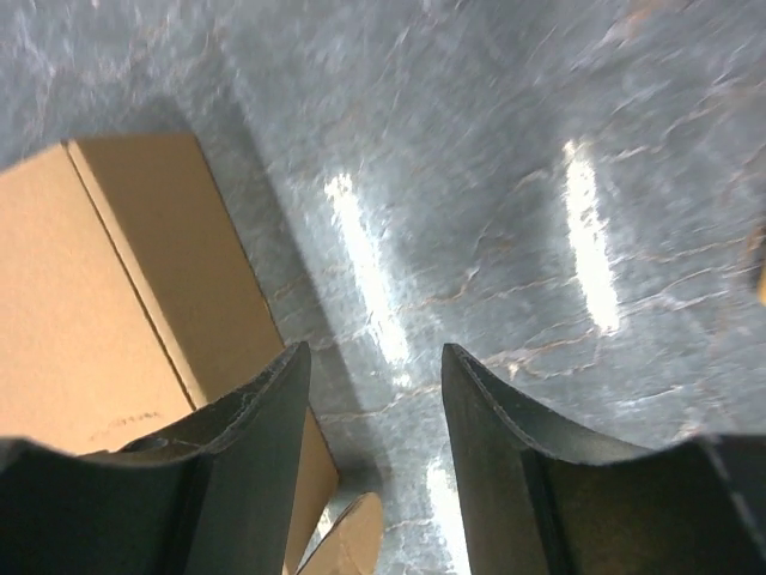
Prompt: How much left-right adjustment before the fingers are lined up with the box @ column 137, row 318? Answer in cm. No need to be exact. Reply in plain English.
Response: The left-right offset of the box @ column 137, row 318 with respect to the end effector is 8 cm left.

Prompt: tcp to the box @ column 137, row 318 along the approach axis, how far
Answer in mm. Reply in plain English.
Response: Counting only the direction the gripper points, the box @ column 137, row 318 is ahead of the jaw tips by 15 mm.

